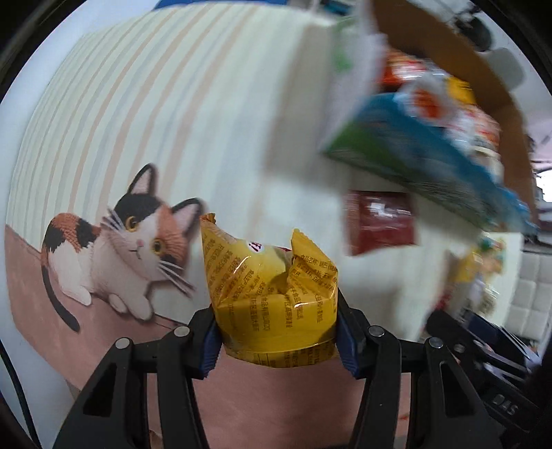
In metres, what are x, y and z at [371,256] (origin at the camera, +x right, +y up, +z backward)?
(0.097, -0.025, -0.206)

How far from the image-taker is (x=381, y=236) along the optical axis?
205 millimetres

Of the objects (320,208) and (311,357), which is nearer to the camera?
(311,357)

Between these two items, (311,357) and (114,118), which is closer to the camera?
(311,357)

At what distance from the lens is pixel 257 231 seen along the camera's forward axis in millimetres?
192

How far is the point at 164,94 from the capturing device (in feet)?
0.571

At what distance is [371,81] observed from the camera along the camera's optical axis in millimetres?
98

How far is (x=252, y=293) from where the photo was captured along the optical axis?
0.292ft

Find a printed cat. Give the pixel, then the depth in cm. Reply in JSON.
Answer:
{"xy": [117, 252], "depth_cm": 17.6}

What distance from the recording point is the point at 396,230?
20.8 centimetres

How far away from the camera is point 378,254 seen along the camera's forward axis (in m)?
0.207

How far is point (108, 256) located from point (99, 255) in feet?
0.048

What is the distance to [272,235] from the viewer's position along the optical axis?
19.4 cm

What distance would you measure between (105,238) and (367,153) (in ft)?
0.901

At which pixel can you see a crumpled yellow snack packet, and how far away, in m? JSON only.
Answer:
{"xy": [273, 294], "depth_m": 0.088}

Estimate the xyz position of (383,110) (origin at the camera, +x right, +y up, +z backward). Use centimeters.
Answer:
(5.9, 6.8, -9.4)

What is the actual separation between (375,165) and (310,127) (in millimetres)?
76

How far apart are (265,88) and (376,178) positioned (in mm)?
153
